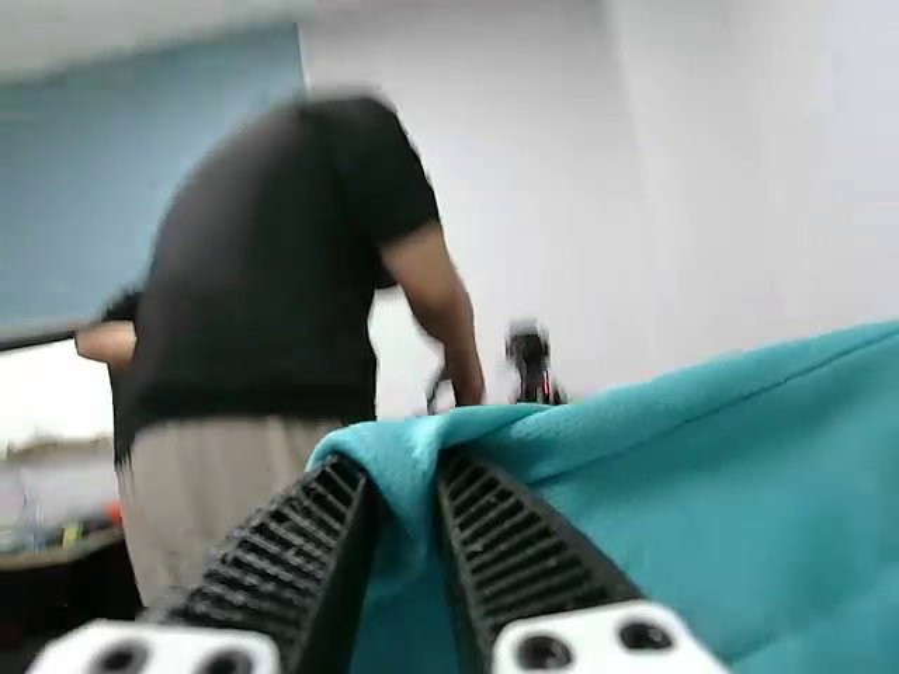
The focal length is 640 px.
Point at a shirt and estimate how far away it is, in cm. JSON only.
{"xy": [267, 270], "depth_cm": 71.6}
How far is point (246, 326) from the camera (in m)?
0.703
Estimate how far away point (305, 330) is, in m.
0.720
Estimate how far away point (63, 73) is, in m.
2.854
